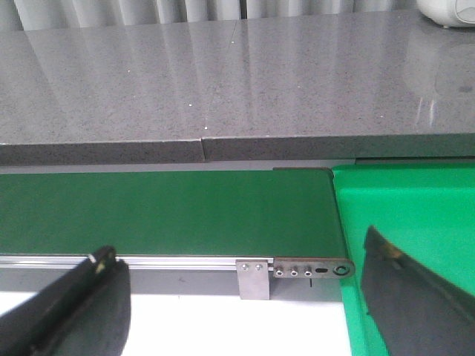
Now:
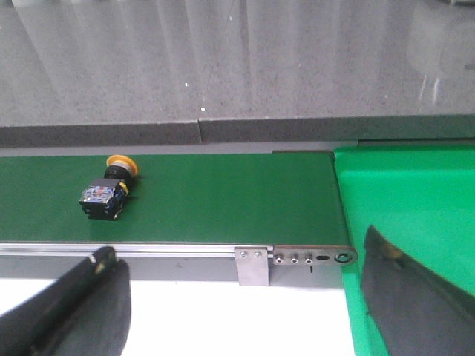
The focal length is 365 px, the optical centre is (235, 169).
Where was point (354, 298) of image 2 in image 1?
[353, 311]
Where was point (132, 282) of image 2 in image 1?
[134, 295]
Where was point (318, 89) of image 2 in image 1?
[317, 109]
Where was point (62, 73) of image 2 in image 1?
[71, 94]
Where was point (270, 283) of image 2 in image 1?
[271, 297]
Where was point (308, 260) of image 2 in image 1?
[307, 273]
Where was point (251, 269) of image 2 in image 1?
[253, 282]
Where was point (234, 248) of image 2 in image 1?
[236, 260]
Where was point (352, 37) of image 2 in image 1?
[350, 60]
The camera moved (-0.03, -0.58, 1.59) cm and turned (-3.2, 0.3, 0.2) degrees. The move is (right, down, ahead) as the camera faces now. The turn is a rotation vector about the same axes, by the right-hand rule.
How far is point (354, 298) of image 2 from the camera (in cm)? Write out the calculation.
Match in image 1: (353, 311)
Lens distortion: small
Corrected for the turn = (353, 311) rotated by (3.2, -0.3, -0.2) degrees = (349, 287)
Parallax in y = 287 − 298 = -11 px
Pixels from centre = 287 − 169 = 118 px
Depth = (focal length × move down − pixels from centre × move ahead) / parallax = (365 × (-0.58) − 118 × 1.59) / (-11) = (-211.7 − 187.62) / (-11) = -399.32 / (-11) = 36.3 cm
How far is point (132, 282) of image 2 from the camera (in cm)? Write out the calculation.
Match in image 1: (134, 295)
Lens distortion: small
Corrected for the turn = (134, 295) rotated by (3.2, -0.3, -0.2) degrees = (134, 273)
Parallax in y = 273 − 282 = -9 px, too small to triangulate
Depth by eye ≈ 42.7 cm
